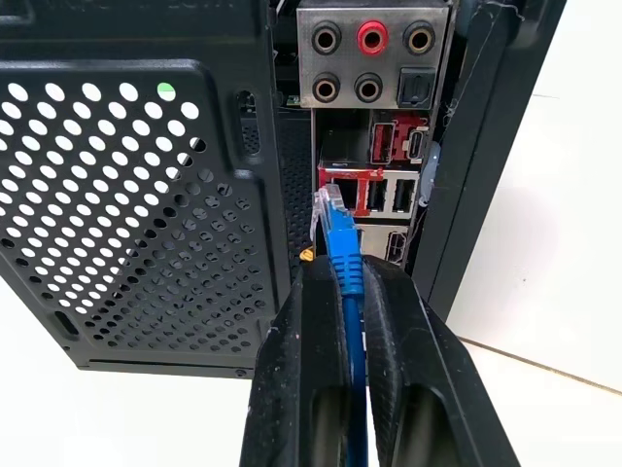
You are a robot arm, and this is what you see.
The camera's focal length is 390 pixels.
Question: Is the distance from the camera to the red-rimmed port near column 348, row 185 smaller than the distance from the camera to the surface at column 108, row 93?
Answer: No

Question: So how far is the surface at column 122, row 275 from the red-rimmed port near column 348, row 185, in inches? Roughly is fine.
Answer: 4

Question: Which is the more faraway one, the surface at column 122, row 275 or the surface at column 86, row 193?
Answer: surface at column 122, row 275

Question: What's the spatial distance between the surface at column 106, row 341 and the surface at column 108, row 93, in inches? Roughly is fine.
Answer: 5

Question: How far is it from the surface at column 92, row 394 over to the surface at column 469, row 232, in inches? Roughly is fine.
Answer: 8

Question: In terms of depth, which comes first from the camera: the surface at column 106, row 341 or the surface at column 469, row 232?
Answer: surface at column 469, row 232

